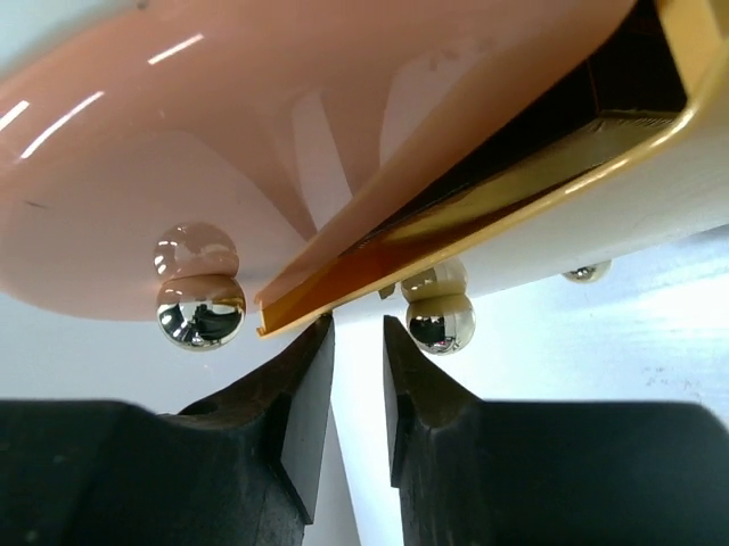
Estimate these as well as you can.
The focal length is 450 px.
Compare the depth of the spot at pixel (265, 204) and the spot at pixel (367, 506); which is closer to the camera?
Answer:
The spot at pixel (265, 204)
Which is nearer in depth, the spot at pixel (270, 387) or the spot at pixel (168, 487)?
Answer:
The spot at pixel (168, 487)
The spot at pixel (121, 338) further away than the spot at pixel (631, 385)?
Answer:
Yes
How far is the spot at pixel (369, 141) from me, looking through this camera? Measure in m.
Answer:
0.073m
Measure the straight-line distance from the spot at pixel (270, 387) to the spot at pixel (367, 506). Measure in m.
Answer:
0.604m
